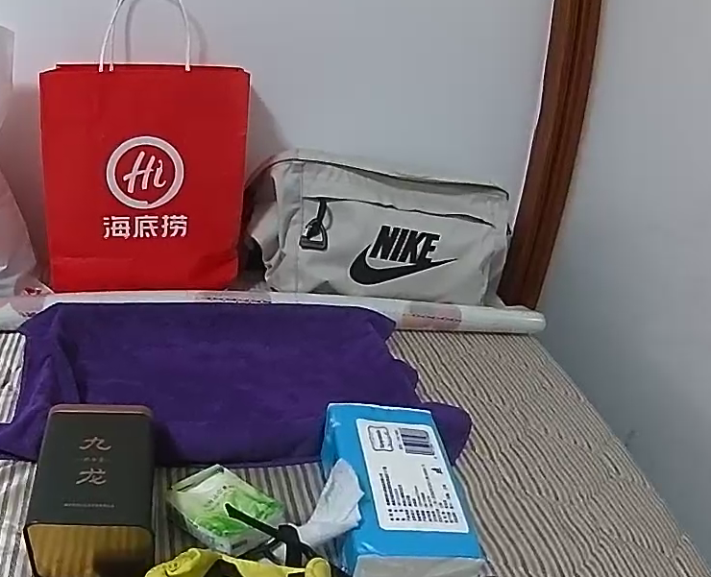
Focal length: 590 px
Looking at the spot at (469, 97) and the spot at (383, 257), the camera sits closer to the spot at (383, 257).
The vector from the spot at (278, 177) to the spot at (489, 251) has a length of 29.1 cm.
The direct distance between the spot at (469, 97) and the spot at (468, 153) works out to 8.8 cm.
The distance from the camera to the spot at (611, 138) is 81.3 cm.
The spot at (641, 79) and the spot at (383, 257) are 47.6 cm apart.
